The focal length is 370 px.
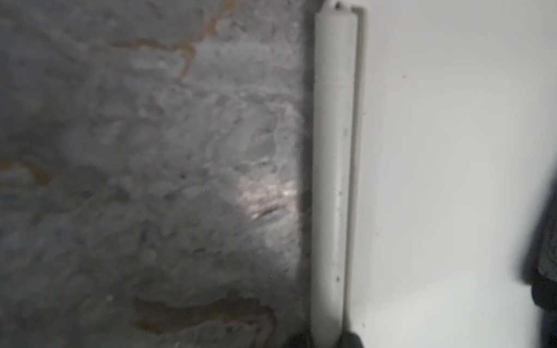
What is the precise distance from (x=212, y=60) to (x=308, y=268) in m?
0.048

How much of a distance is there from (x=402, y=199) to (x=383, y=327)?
0.037m

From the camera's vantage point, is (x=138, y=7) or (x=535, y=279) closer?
(x=138, y=7)

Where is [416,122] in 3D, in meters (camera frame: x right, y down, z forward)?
(0.032, -0.011, 0.081)

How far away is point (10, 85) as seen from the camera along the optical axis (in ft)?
0.182

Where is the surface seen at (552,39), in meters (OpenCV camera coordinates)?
(0.075, -0.035, 0.089)

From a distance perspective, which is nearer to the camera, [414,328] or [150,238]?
[150,238]

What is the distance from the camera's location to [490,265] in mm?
113

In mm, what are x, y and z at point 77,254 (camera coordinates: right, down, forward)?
(-33, 12, 67)

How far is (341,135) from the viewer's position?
74mm

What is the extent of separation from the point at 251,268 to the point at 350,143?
33 millimetres

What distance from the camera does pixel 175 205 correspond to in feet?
0.228

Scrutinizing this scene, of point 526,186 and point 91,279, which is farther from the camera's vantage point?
point 526,186

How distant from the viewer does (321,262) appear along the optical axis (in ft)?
0.275

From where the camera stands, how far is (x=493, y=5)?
0.257ft

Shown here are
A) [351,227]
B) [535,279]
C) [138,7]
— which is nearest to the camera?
[138,7]

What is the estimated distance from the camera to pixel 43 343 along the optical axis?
0.229 ft

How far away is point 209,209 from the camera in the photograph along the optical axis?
0.236 ft

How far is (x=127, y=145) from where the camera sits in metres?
0.063

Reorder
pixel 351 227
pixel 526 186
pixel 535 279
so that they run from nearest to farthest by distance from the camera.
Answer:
pixel 351 227
pixel 526 186
pixel 535 279
